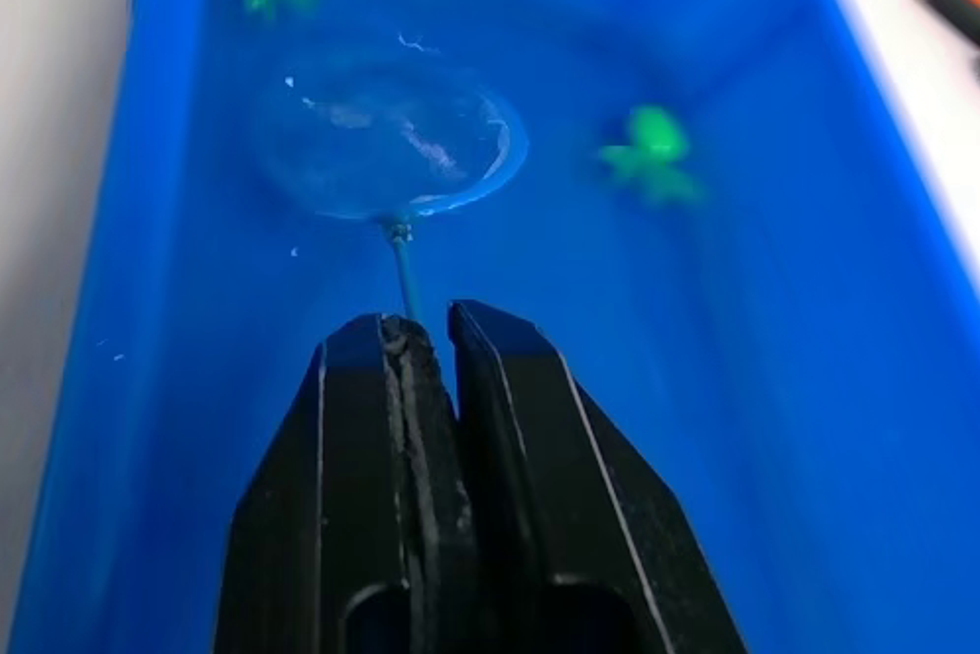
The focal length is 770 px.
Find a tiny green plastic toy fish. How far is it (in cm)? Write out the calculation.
Position in the image: (646, 162)
Opposite edges: (628, 125), (680, 199)
Size in pixels = √((680 - 628)² + (199 - 125)²) = 90 px
Physical size ≈ 2.9 cm
Distance = focal length × physical size / size in pixels = 770 × 2.9 / 90 = 24.8 cm
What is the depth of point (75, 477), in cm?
9.4
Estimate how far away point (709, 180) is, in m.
0.244
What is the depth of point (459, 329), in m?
0.084
